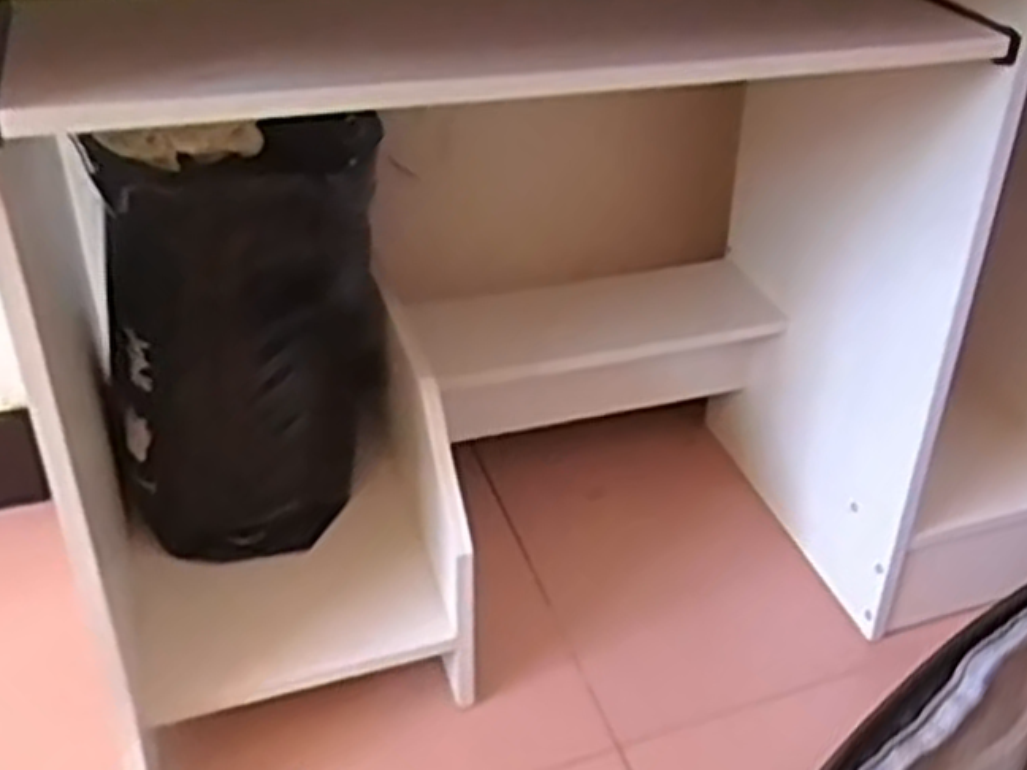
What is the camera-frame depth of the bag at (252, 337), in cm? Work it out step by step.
Edges: (261, 120), (261, 558)
Actual size across the view ≈ 38.3 cm
Size in pixels = 558 - 120 = 438 px
Focal length ≈ 1120 px
Distance from the camera = focal length * actual size / size in pixels = 1120 * 38.3 / 438 = 97.9 cm
